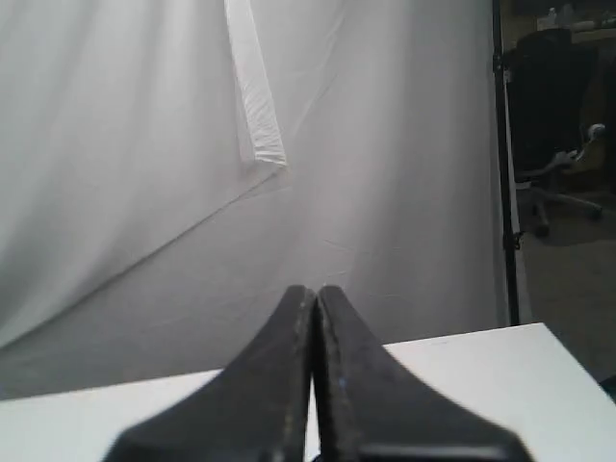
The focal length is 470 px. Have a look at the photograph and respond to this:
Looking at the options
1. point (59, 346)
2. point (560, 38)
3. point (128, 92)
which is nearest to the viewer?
point (128, 92)

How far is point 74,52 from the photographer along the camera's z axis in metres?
0.967

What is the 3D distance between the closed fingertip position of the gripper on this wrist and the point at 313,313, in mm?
23

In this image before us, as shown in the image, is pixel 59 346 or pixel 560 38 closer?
pixel 59 346

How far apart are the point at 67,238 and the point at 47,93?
12.69 inches

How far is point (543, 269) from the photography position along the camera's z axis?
86.22 inches

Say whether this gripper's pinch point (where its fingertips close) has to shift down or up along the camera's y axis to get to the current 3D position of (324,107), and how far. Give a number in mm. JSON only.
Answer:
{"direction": "up", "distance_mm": 263}

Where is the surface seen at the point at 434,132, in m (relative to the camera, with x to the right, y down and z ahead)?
(0.284, -0.178, 1.060)

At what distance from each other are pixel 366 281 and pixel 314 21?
0.603 metres

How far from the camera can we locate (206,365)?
4.001 ft

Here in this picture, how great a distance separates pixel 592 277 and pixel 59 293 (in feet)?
6.669

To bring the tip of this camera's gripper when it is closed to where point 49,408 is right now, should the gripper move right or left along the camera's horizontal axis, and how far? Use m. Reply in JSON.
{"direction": "left", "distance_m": 0.378}

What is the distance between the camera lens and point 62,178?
1.048 meters

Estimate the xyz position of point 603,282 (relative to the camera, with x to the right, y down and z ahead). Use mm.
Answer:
(1239, 295, 2007)

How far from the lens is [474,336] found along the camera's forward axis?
0.680 m

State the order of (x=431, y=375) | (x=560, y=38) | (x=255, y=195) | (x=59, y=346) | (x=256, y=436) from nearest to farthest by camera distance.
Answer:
(x=256, y=436) < (x=431, y=375) < (x=255, y=195) < (x=59, y=346) < (x=560, y=38)

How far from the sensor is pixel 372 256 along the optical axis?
1.140 meters

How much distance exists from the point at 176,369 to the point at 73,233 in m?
0.425

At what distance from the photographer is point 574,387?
55.2 centimetres

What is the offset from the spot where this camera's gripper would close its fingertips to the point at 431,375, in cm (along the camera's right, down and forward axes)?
(15.9, 17.8, 49.7)

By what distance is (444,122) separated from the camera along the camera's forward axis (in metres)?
1.053

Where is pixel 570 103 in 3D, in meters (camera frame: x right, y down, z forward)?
(1.166, -0.482, 2.124)

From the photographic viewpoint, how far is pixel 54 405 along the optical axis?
0.706m

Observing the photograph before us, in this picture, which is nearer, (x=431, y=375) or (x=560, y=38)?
(x=431, y=375)

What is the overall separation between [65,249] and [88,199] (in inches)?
5.37

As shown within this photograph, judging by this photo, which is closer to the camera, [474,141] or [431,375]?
[431,375]

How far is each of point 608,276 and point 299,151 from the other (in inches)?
65.94
